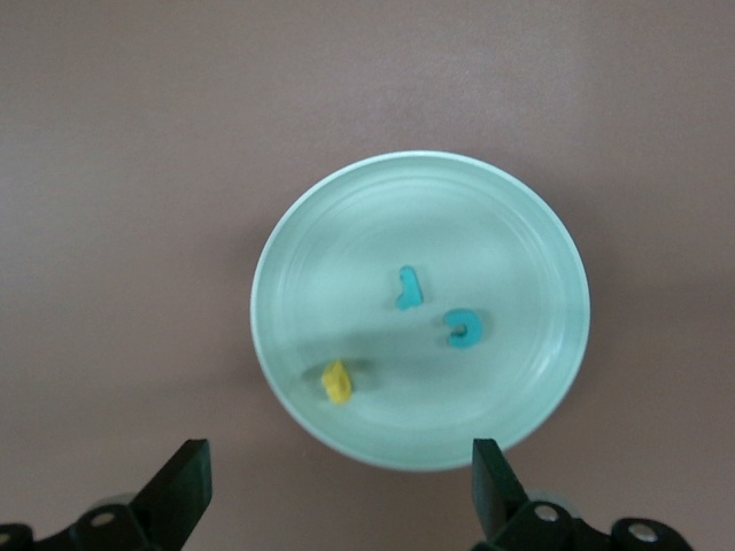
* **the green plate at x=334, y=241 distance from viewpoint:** 265 millimeters
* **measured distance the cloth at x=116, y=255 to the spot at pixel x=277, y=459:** Can't see any cloth
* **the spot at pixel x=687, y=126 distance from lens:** 242 millimeters
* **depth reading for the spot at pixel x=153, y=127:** 266 millimeters
